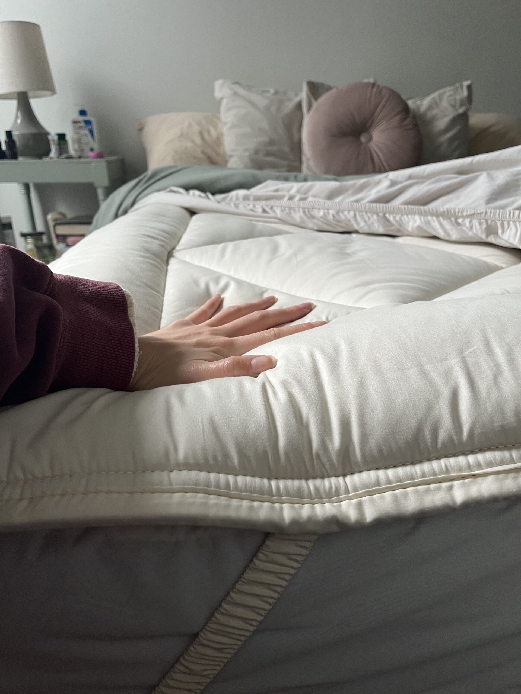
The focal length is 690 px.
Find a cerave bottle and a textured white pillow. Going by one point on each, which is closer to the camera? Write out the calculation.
Cerave bottle: at (85, 132), depth ≈ 262.5 cm
Textured white pillow: at (260, 126), depth ≈ 238.2 cm
Compare the depths: 238.2 < 262.5
Closer to the camera: textured white pillow
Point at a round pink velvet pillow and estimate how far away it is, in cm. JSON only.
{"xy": [360, 132], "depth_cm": 226.0}
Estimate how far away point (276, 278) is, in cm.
134.6
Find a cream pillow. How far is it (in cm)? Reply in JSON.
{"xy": [182, 139], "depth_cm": 250.1}
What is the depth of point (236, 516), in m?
0.907
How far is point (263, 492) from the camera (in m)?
0.916
